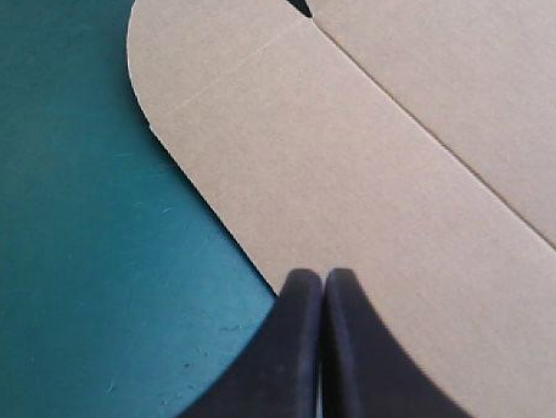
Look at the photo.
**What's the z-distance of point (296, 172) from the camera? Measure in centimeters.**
approximately 28.9 centimetres

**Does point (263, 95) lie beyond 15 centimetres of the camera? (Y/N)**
Y

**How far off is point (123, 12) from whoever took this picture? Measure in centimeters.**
approximately 34.6 centimetres

